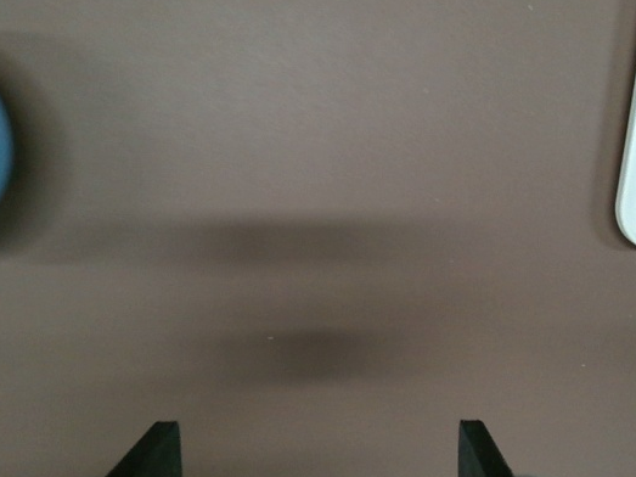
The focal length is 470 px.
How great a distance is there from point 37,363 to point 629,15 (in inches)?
17.40

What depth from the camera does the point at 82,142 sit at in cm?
28.9

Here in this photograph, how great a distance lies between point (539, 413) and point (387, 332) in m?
0.14

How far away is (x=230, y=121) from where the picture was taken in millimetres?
291

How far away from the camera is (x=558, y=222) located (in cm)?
31.4

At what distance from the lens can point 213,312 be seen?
313mm

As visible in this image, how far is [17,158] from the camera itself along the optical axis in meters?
0.29

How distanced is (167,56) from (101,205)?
0.10 metres

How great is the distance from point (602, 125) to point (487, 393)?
203 millimetres

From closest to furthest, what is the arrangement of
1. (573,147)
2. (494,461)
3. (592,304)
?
(494,461)
(573,147)
(592,304)

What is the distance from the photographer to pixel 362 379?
1.073 ft

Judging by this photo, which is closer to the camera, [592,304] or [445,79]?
[445,79]

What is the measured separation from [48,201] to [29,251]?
0.03 metres

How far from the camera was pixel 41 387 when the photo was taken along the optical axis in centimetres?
31.6

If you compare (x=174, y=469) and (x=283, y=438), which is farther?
(x=283, y=438)

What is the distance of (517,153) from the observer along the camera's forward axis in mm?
304

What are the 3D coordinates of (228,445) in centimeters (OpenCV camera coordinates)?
(-6.3, 14.6, 33.1)

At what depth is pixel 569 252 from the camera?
318 mm

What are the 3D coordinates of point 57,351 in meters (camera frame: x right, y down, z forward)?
(-0.167, 0.073, 0.312)

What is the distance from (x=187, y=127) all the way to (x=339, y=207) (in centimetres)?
10.4

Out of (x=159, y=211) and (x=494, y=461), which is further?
(x=159, y=211)

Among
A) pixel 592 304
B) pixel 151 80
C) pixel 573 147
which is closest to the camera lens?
pixel 151 80

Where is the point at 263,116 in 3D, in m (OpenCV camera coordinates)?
(-0.033, -0.074, 0.291)
